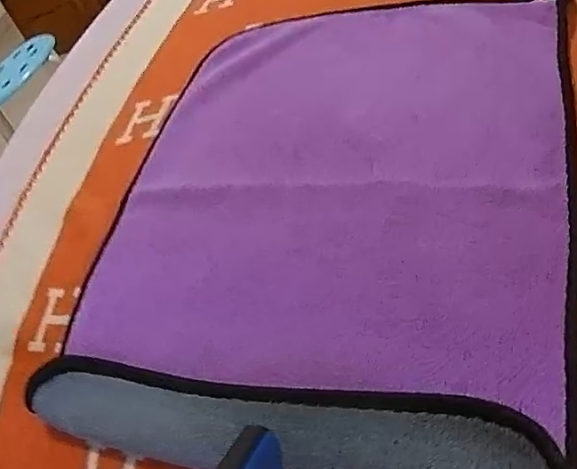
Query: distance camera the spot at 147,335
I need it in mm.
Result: 298 millimeters
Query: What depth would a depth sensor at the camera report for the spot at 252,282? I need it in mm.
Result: 292 millimeters
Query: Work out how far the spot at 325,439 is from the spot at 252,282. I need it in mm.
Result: 101 millimeters
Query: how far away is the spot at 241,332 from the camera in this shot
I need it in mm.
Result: 276 millimeters
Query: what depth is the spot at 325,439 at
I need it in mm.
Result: 218 millimeters
